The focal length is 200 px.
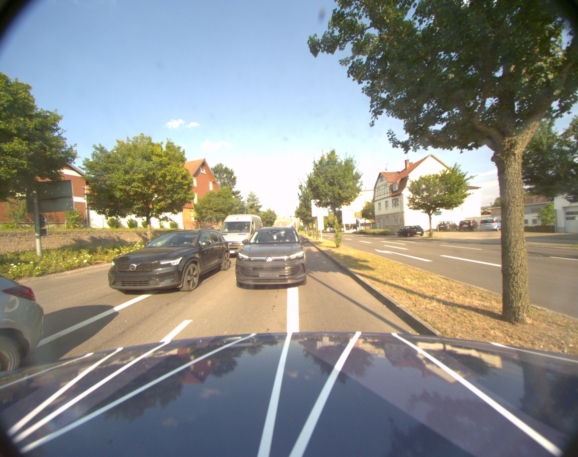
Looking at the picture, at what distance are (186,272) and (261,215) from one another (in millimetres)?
45003

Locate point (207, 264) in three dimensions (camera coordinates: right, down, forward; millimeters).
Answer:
(-2559, 1046, 6299)

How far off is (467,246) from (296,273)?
1603cm

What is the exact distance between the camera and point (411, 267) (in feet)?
26.1

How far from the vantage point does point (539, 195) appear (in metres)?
11.9

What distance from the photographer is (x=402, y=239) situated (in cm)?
2360

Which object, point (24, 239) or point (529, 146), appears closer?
point (529, 146)

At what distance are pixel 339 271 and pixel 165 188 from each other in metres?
15.0

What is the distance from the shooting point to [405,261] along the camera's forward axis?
30.2 feet

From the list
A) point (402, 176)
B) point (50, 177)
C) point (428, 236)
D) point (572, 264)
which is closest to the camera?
point (572, 264)

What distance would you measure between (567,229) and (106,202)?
41976 millimetres

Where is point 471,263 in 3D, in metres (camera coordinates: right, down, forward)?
(7.47, 1.35, 8.34)

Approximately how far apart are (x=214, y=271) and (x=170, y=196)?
1149cm

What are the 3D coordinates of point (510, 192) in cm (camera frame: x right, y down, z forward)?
(266, -46, 245)

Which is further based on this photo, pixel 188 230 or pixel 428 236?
pixel 188 230

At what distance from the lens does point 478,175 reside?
19.3 meters

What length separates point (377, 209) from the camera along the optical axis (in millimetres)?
42536

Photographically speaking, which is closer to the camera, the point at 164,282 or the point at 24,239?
the point at 164,282

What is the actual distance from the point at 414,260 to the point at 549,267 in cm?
401

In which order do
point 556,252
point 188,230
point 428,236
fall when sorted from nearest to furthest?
point 556,252
point 428,236
point 188,230

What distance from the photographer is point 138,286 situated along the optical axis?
441cm

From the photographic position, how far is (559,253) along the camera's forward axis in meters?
9.93

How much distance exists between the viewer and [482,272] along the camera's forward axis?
6.77m
